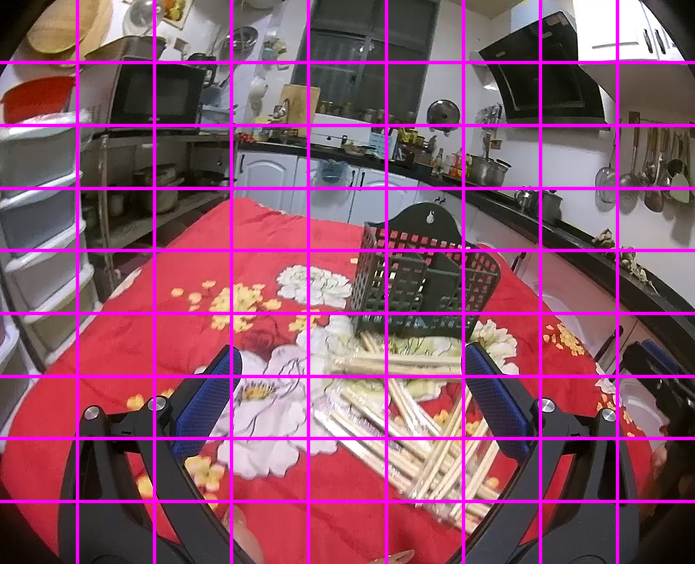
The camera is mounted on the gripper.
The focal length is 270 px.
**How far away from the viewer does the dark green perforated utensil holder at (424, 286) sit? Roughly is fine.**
0.31 meters

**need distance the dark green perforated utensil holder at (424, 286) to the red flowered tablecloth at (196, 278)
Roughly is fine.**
0.31 meters

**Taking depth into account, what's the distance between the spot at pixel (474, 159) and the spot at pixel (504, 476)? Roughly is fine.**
1.59 meters

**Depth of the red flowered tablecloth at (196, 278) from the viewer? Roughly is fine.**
0.34 meters

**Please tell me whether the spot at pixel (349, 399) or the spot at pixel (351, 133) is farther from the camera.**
The spot at pixel (351, 133)

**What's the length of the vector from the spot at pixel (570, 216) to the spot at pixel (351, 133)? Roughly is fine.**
1.77 meters

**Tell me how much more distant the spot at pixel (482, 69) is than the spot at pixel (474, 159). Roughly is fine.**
0.33 meters

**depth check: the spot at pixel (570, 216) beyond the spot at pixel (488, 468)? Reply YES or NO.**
YES

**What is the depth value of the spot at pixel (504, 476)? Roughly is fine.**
0.16 meters

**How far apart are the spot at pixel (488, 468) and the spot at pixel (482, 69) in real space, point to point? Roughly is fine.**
2.81 meters

